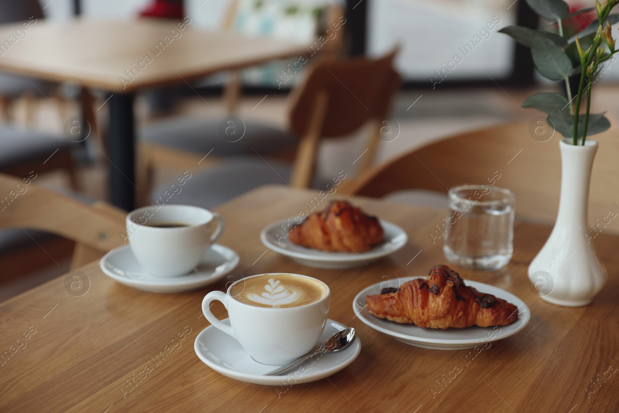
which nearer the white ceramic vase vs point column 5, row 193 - the white ceramic vase
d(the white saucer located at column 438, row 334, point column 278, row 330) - 17.1 cm
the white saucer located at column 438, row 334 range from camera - 96.1 cm
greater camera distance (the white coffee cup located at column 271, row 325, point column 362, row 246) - point column 362, row 246
